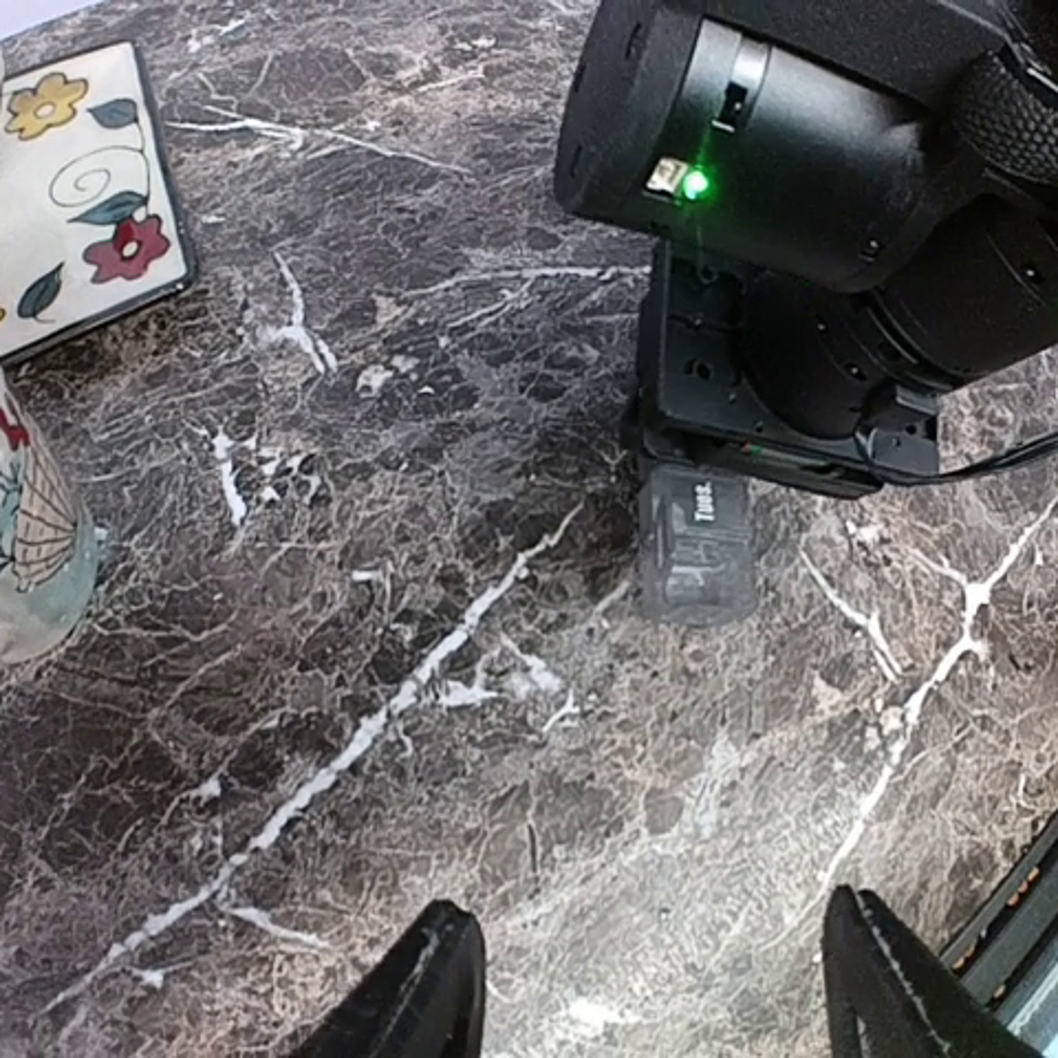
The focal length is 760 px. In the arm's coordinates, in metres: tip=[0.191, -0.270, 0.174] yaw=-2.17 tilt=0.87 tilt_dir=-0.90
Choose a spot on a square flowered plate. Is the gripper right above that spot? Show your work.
Square flowered plate: at (71, 241)
Spot straight below the gripper: (496, 874)
Offset right in the image ≈ -0.215 m
Offset up in the image ≈ 0.237 m
Image right, in the arm's axes = (cos(yaw), sin(yaw)) = (cos(-2.17), sin(-2.17)) = (-0.564, -0.826)
Image up, in the arm's axes = (-sin(yaw), cos(yaw)) = (0.826, -0.564)
Move = offset right * image right + offset up * image up = -0.215 * (-0.564, -0.826) + 0.237 * (0.826, -0.564) = (0.317, 0.044) m
Goal = tip + move = (0.191, -0.270) + (0.317, 0.044) = (0.508, -0.226) m
Distance to move = sqrt(0.317^2 + 0.044^2) = 0.320 m
Lined up (within 0.02 m)? 0.320 >= 0.02, so no
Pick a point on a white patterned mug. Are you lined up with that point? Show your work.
White patterned mug: at (23, 530)
Spot straight below the gripper: (496, 874)
Offset right in the image ≈ -0.150 m
Offset up in the image ≈ 0.080 m
Image right, in the arm's axes = (cos(yaw), sin(yaw)) = (cos(-2.17), sin(-2.17)) = (-0.564, -0.826)
Image up, in the arm's axes = (-sin(yaw), cos(yaw)) = (0.826, -0.564)
Move = offset right * image right + offset up * image up = -0.150 * (-0.564, -0.826) + 0.080 * (0.826, -0.564) = (0.151, 0.079) m
Goal = tip + move = (0.191, -0.270) + (0.151, 0.079) = (0.342, -0.191) m
Distance to move = sqrt(0.151^2 + 0.079^2) = 0.170 m
Lined up (within 0.02 m)? 0.170 >= 0.02, so no
